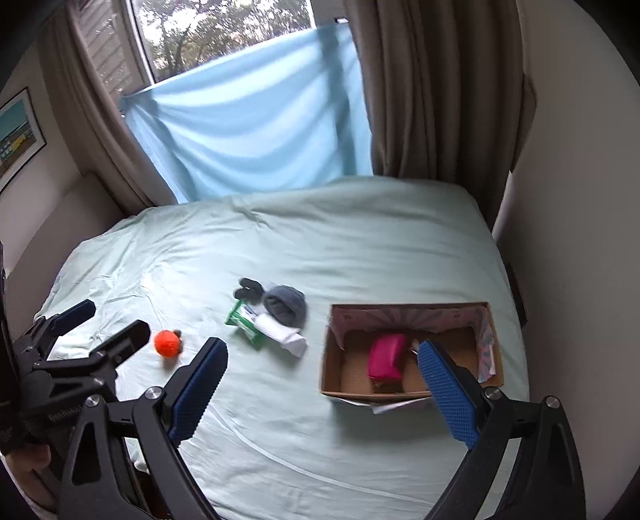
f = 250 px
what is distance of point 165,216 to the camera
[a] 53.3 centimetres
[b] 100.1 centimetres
[b]
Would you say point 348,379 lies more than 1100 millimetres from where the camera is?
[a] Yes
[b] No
[b]
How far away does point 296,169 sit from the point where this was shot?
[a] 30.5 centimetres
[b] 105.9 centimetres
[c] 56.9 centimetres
[b]
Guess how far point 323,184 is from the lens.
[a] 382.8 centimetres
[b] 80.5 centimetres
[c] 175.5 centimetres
[b]
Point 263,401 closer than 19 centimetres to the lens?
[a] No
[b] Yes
[a]
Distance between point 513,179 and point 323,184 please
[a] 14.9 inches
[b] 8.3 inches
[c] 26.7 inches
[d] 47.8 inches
[c]
